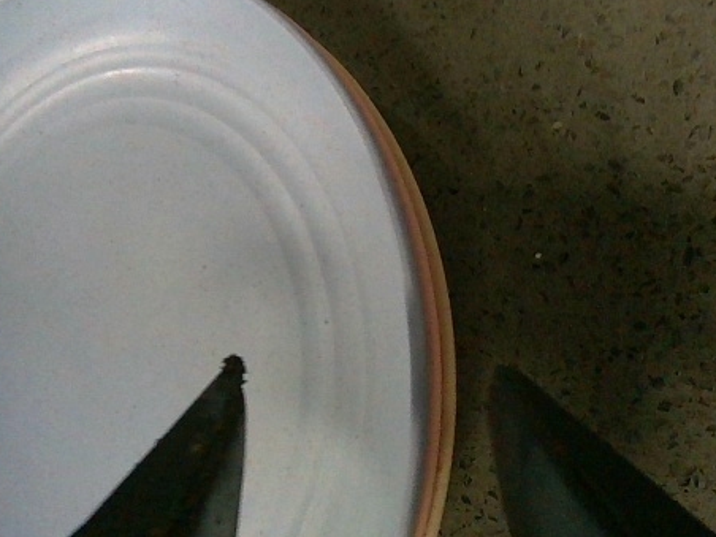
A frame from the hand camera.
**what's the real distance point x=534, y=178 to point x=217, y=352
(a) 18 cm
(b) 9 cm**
b

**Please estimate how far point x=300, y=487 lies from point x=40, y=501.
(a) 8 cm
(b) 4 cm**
a

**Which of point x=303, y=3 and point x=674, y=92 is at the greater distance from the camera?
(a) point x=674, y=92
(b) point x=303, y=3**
b

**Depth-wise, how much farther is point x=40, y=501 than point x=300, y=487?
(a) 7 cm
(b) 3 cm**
b

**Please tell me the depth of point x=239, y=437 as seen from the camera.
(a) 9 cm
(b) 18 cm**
a

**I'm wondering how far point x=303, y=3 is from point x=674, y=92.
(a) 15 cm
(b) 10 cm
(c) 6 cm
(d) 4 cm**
b

